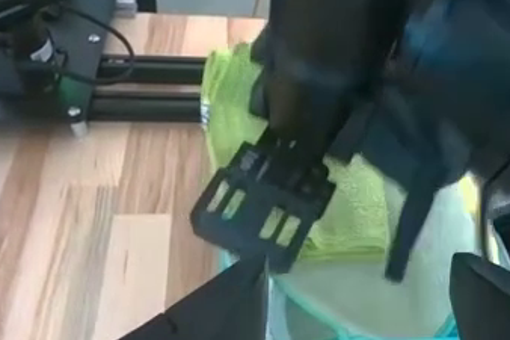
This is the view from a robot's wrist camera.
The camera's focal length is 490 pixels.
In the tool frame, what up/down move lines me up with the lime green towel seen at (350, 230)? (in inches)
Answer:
Down: 3.5 in.
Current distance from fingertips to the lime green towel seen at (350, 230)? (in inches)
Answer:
About 8.9 in.
